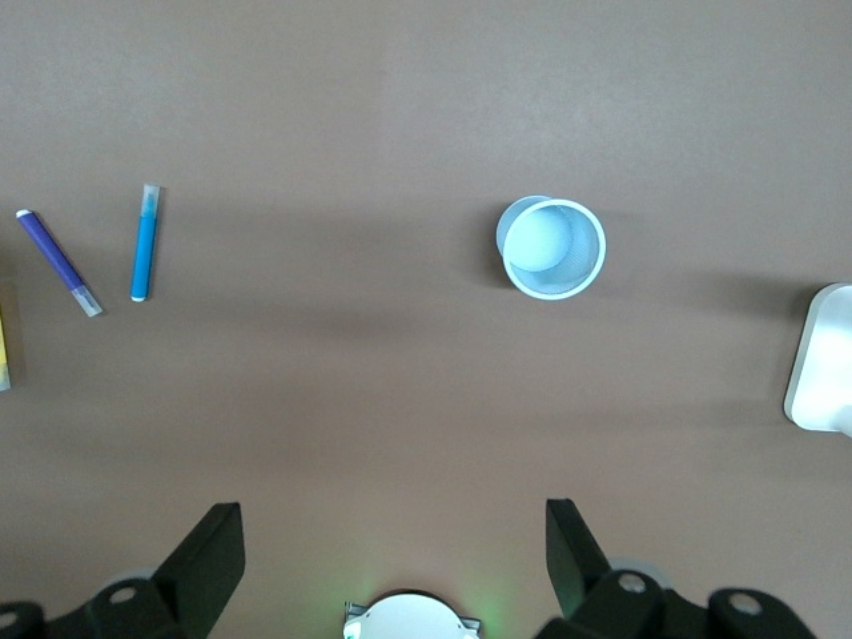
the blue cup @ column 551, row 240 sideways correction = 14.2 centimetres to the right
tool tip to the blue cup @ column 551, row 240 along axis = 38.7 centimetres
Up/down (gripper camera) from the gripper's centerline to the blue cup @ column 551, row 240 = up
